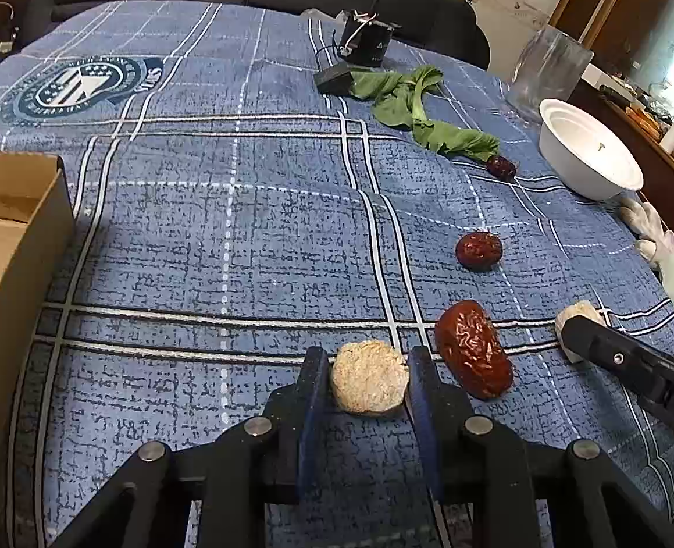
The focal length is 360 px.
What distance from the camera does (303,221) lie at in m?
0.172

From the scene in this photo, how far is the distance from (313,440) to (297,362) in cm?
5.1

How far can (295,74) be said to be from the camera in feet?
0.975

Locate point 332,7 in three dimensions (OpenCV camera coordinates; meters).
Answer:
(-0.034, -0.842, 0.909)

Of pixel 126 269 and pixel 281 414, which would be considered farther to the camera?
pixel 126 269

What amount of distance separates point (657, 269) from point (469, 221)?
24.9 centimetres

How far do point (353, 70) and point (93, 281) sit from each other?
0.288m

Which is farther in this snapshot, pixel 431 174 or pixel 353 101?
pixel 353 101

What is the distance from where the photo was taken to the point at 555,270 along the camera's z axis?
196 millimetres

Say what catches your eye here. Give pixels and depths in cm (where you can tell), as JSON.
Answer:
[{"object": "smaller red date", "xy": [479, 250], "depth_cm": 18.0}, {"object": "clear container", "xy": [548, 70]}, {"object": "large red date", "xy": [473, 348], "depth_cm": 13.6}, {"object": "green leaves", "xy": [417, 113], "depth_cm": 29.8}]

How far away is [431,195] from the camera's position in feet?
0.721

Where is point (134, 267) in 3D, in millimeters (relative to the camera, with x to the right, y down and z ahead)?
(-87, -2, 135)

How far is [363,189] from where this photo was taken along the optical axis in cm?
20.6

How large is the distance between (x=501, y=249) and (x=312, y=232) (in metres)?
0.105

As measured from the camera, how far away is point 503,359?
0.439 ft

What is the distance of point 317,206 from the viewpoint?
0.593 ft

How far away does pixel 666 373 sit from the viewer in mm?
89

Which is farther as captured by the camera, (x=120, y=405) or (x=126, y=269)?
(x=126, y=269)
